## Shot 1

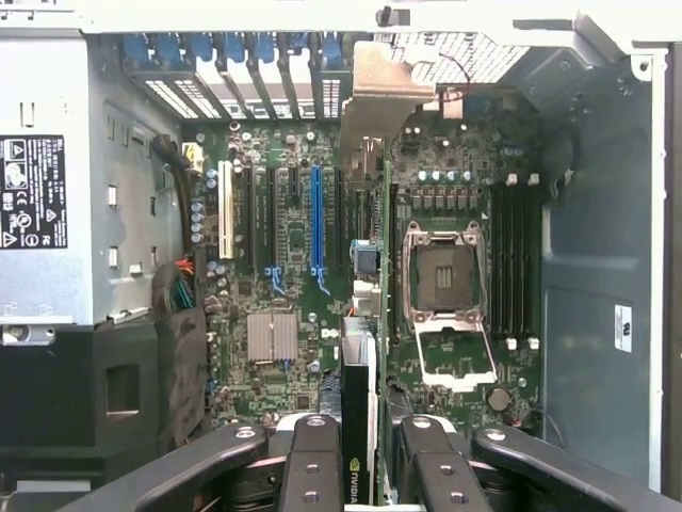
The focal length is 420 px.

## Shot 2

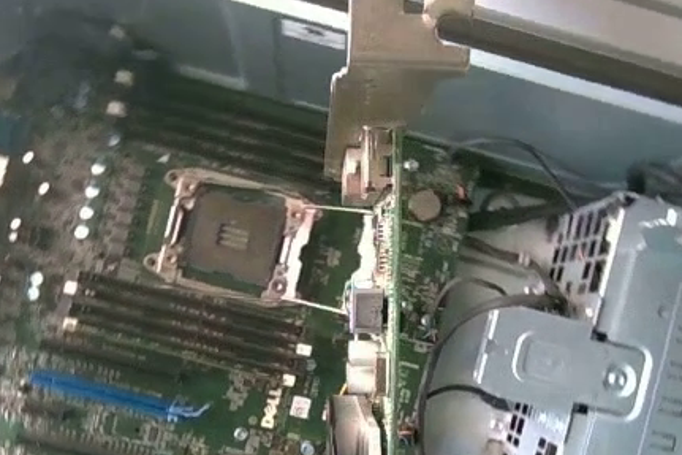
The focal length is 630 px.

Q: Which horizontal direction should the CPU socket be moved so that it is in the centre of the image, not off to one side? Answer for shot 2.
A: right
